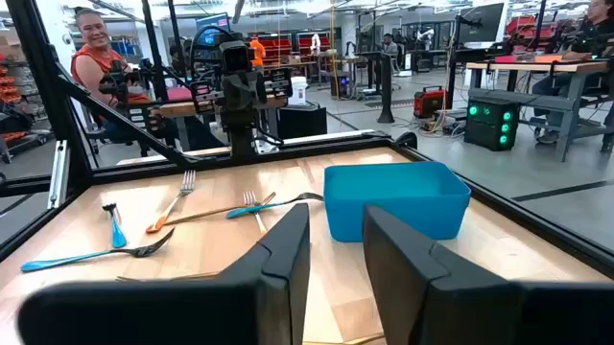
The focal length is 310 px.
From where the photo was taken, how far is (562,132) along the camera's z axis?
2.90 m

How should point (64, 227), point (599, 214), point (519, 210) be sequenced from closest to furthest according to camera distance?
1. point (519, 210)
2. point (64, 227)
3. point (599, 214)

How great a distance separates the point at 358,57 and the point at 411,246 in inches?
214.70

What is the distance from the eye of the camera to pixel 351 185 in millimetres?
508

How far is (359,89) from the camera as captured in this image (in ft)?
18.87

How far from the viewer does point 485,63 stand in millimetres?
3294

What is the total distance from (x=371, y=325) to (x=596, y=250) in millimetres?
275

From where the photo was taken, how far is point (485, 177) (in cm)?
264.8

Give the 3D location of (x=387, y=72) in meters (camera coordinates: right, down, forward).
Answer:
(1.154, -1.411, 4.436)

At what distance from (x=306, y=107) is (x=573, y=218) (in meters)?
2.19

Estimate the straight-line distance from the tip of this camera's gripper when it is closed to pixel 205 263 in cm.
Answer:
33.7

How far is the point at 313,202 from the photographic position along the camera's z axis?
1.773ft

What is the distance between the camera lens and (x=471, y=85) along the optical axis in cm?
374.4

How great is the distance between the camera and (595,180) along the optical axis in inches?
96.04

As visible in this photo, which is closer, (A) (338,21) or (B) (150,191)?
(B) (150,191)

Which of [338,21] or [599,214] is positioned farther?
[338,21]

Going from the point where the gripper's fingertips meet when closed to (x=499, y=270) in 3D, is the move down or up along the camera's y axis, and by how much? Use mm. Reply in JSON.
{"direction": "down", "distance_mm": 92}

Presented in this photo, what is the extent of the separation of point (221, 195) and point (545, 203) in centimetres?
242.0

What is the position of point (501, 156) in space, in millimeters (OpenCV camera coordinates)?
(1928, -151, 3073)

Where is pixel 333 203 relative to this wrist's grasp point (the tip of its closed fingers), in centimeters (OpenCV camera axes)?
(2.5, 2.2, 29.3)

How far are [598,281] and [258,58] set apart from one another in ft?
2.05

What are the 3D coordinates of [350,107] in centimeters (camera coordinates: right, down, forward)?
(76.9, -109.5, 535.7)

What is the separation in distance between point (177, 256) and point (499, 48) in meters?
4.04

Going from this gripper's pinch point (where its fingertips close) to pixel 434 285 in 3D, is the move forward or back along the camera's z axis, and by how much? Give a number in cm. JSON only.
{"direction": "back", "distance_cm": 4.8}

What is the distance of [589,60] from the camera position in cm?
263.7

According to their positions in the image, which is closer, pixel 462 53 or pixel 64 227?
pixel 64 227

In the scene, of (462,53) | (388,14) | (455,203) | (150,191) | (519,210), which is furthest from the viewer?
(388,14)
